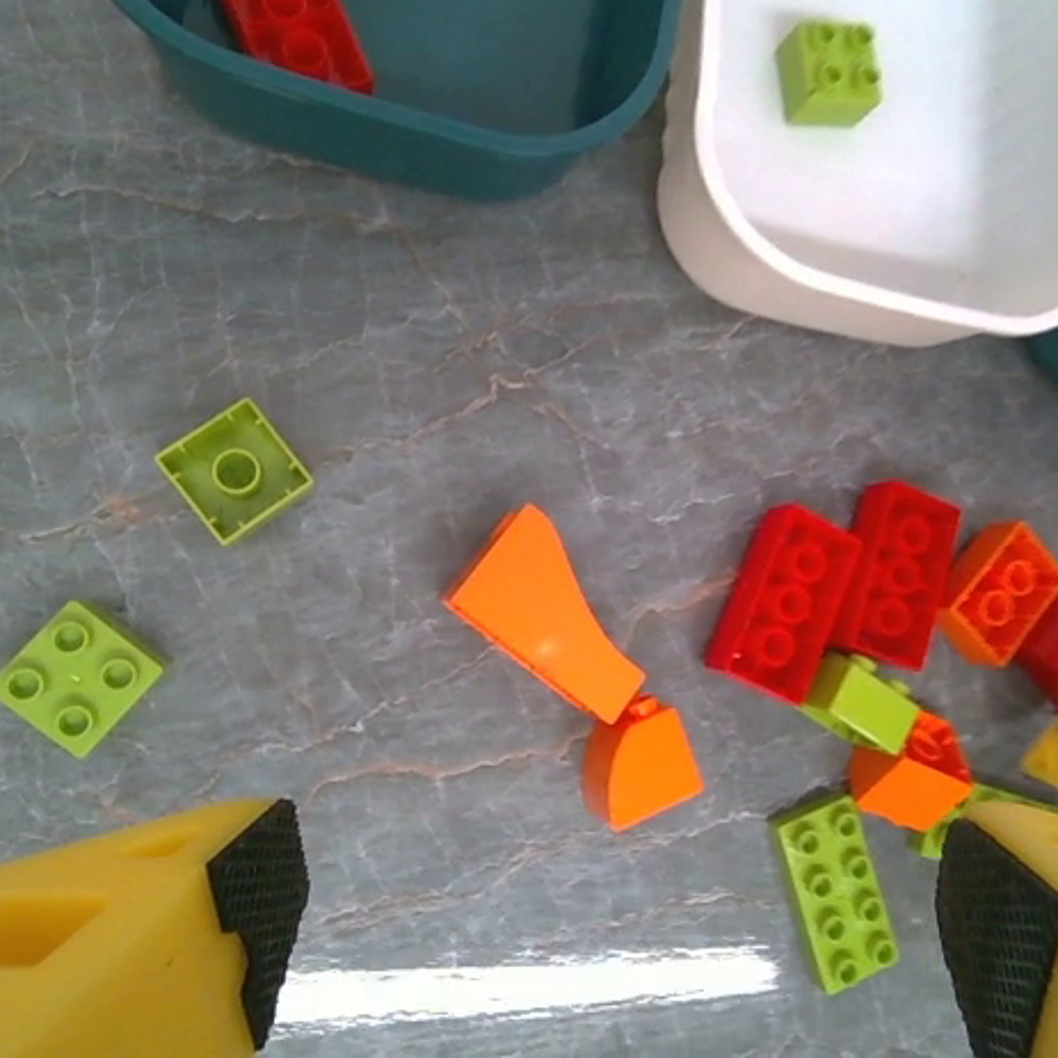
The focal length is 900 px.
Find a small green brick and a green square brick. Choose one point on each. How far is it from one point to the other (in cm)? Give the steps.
Small green brick: at (830, 71), depth ≈ 33.6 cm
Green square brick: at (78, 675), depth ≈ 24.5 cm
Difference in the image plane ≈ 31.1 cm
Depth difference = 33.6 - 24.5 = 9.1 cm
Distance = sqrt(difference in the image plane^2 + depth difference^2) = sqrt(31.1^2 + 9.1^2) = 32.4 cm
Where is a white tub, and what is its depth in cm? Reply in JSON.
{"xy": [896, 305], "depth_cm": 28.3}
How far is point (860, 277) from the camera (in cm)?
35.6
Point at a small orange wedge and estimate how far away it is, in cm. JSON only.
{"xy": [640, 762], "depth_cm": 28.0}
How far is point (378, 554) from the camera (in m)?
0.292
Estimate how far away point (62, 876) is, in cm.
7.2
